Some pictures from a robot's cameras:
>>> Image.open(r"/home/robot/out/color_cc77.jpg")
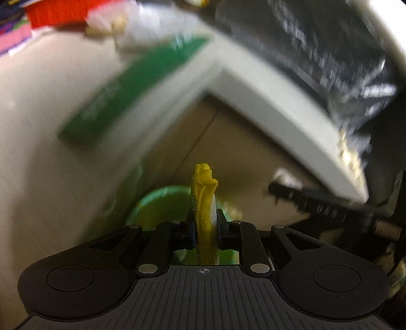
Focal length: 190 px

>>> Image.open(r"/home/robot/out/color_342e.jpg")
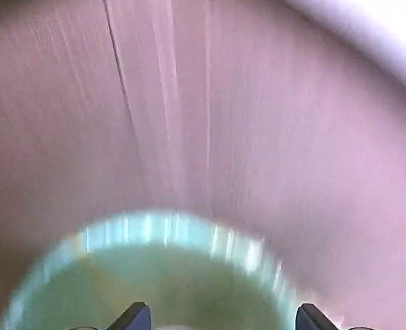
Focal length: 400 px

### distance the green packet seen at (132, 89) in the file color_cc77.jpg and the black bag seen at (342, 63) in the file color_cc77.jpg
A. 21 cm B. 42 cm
B

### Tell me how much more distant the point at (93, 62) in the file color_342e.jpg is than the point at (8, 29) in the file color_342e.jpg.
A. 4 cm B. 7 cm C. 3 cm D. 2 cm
B

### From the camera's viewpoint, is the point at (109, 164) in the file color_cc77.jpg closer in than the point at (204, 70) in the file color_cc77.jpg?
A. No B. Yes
B

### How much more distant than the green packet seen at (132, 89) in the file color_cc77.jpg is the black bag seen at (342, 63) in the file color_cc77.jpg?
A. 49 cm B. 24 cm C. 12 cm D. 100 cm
C

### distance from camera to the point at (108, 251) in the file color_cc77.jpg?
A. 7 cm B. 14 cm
A

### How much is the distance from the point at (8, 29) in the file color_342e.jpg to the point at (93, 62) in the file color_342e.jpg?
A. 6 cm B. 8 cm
B

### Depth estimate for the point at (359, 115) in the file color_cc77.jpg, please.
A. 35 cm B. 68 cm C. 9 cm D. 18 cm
A

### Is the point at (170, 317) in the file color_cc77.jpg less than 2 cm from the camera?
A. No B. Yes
A

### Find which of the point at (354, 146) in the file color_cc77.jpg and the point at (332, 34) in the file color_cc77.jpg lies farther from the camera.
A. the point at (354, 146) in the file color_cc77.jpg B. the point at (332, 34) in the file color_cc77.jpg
A

